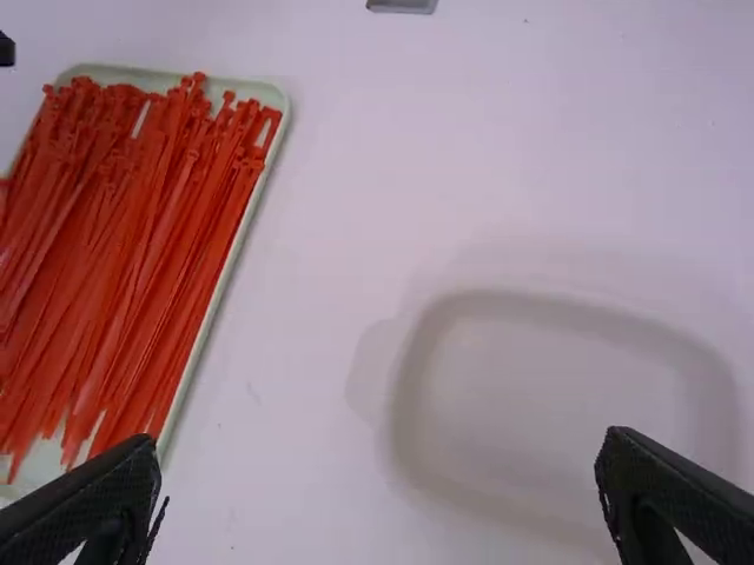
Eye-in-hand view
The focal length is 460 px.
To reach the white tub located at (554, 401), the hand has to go right.
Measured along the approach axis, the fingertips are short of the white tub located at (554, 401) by 16.0 centimeters.
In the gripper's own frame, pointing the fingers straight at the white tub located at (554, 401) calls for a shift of 11.0 centimeters to the right and 11.9 centimeters down.
